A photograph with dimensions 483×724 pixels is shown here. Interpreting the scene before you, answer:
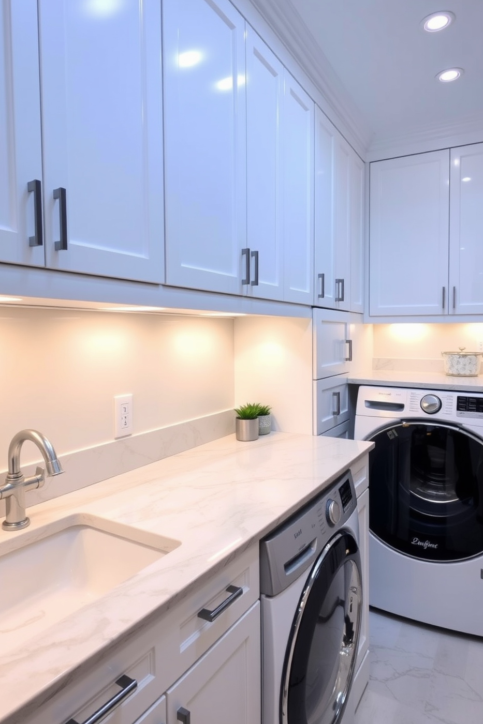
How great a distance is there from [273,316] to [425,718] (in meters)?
1.58

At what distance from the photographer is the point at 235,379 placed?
2.09 m

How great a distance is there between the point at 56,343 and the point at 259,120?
3.14 ft

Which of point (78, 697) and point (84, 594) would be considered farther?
point (84, 594)

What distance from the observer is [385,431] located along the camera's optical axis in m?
2.22

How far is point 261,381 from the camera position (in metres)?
2.06

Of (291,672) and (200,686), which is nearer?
(200,686)

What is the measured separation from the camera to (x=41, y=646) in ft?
2.08

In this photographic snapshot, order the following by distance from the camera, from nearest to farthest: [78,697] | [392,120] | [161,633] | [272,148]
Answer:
[78,697], [161,633], [272,148], [392,120]

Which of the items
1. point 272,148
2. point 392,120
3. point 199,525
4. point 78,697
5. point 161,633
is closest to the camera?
point 78,697

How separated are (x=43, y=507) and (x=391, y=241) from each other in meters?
2.27

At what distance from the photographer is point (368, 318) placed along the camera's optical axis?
2709 millimetres

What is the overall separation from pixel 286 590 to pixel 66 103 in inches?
44.7

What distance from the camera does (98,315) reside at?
1353mm

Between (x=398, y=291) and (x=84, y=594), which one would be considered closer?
(x=84, y=594)

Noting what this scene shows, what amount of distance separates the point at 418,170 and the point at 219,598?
2.45 meters

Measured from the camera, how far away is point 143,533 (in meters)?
1.00

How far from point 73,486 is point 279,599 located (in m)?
0.62

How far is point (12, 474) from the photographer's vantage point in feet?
3.34

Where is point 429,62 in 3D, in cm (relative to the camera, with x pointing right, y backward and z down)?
(76, -188, -120)

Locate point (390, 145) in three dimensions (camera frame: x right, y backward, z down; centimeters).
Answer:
(83, -260, -121)

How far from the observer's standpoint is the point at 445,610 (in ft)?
6.88

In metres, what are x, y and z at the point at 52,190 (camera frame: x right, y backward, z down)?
(-0.33, -0.82, -0.30)
